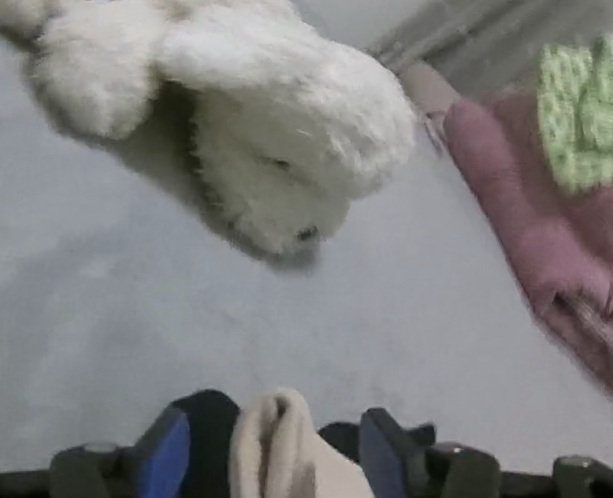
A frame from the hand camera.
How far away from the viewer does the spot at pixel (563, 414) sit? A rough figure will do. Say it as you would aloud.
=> sixty-three centimetres
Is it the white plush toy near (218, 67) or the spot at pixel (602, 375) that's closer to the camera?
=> the white plush toy near (218, 67)
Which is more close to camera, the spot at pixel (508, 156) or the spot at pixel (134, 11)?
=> the spot at pixel (134, 11)
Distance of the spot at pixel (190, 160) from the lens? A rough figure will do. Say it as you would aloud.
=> thirty-three centimetres
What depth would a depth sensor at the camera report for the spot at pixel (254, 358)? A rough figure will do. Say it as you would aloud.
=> twenty-six centimetres
